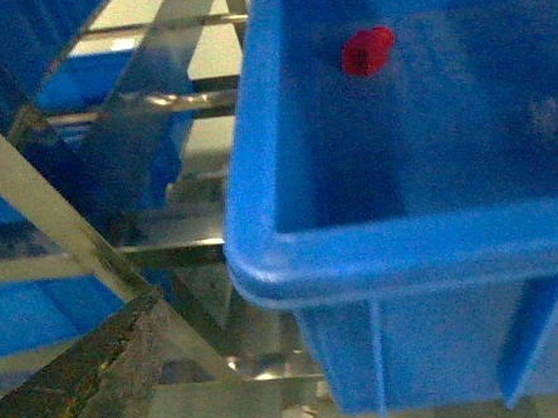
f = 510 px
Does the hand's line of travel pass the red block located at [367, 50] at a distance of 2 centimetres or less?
No
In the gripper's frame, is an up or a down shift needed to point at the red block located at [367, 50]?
Down
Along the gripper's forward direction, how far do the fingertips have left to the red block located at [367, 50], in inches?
17.2 inches
